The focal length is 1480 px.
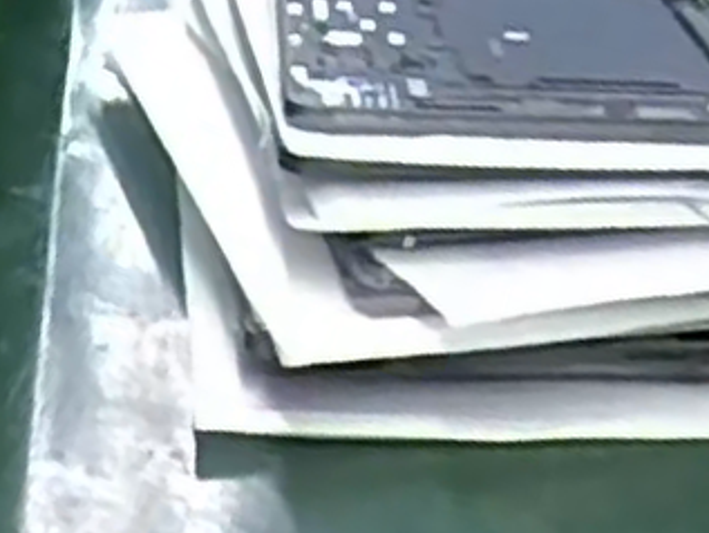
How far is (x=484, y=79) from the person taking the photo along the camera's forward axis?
0.502 m

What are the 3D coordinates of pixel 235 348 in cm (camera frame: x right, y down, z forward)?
(-3.6, 2.5, 45.0)

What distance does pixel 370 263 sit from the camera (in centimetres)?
45.1

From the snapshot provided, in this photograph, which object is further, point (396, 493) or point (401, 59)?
point (401, 59)

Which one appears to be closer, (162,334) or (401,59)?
(162,334)

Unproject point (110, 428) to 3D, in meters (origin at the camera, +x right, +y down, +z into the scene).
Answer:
(-0.070, 0.047, 0.426)

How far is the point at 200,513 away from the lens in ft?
1.305

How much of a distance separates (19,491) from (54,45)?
34.0cm

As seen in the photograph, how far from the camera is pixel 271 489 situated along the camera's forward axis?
1.335 ft

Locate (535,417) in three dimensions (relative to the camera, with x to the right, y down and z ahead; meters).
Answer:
(0.052, 0.043, 0.443)

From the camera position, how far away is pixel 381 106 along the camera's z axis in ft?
1.576

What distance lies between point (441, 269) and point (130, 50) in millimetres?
240

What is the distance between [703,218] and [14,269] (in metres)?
0.225

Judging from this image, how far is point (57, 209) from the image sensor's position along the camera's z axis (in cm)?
52.6

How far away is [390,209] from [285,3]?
0.144 meters

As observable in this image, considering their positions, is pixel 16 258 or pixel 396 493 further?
pixel 16 258

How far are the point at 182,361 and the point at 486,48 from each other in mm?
169

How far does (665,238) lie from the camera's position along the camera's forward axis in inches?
18.27

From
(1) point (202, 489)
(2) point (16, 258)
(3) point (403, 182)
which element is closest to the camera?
(1) point (202, 489)

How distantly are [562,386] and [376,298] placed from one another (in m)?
0.061

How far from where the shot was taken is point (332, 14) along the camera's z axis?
0.553 m

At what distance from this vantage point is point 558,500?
16.38 inches

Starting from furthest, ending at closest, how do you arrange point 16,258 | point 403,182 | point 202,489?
point 16,258 → point 403,182 → point 202,489
